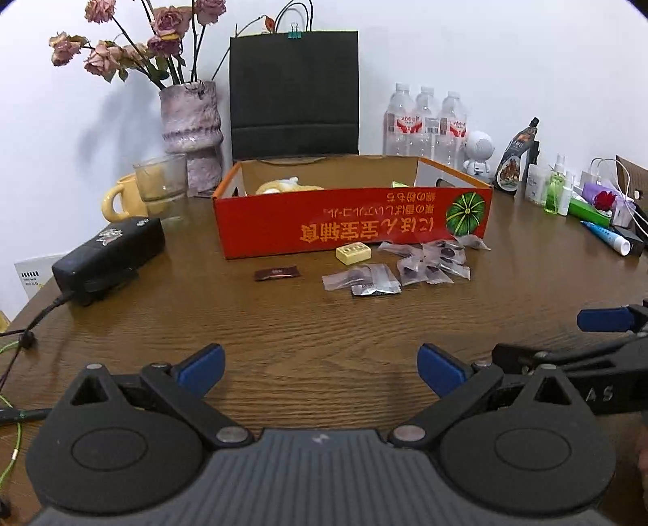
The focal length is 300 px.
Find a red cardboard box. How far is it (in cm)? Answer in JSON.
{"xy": [352, 223], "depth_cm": 31.8}
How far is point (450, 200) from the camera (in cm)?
31.9
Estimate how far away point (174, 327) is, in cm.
22.5
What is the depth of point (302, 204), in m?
0.30
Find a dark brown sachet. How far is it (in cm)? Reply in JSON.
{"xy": [276, 274], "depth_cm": 28.9}
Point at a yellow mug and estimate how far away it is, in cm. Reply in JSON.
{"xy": [122, 200], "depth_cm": 44.9}
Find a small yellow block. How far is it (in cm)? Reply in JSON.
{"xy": [353, 253], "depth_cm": 30.4}
